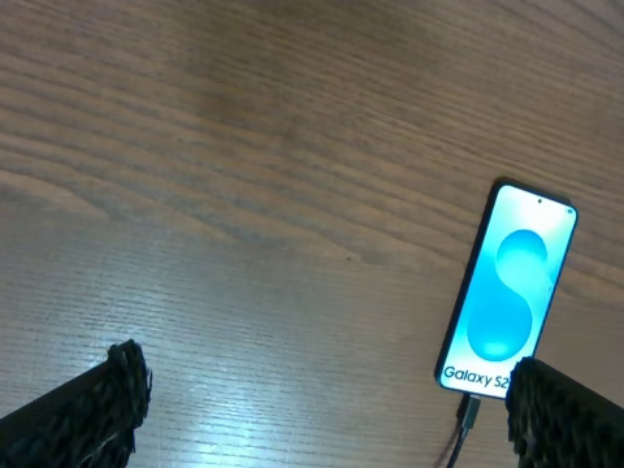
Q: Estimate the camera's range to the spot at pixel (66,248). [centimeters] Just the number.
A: 24.9
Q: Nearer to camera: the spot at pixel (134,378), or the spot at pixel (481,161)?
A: spot at pixel (134,378)
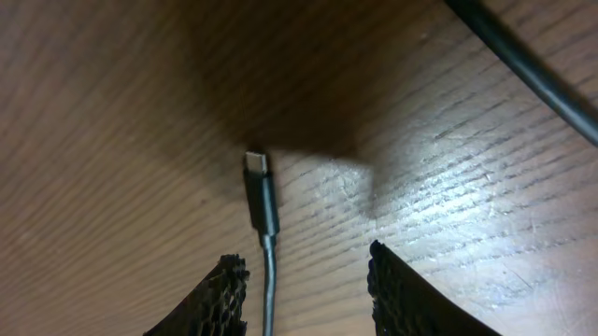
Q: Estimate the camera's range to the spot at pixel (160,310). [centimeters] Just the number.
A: 15.7
